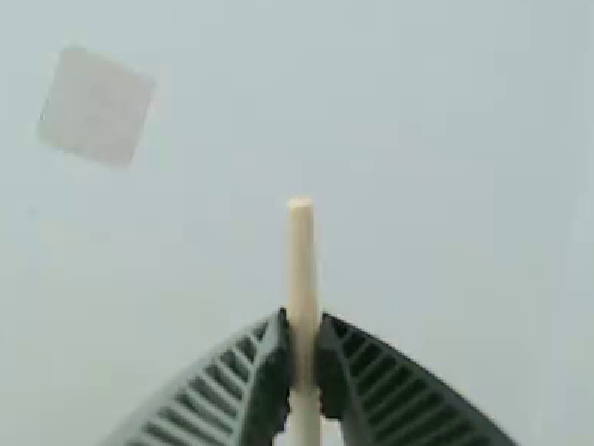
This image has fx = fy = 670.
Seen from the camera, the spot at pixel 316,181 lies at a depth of 50 centimeters.
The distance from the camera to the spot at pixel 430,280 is 58 centimeters.
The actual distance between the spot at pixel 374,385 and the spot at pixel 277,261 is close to 39 centimeters.
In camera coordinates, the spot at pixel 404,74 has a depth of 52 centimeters.
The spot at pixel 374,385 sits 11 centimeters from the camera.
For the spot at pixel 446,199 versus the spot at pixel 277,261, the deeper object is the spot at pixel 446,199.
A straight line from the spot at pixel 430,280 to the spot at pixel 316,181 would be 15 centimeters long.
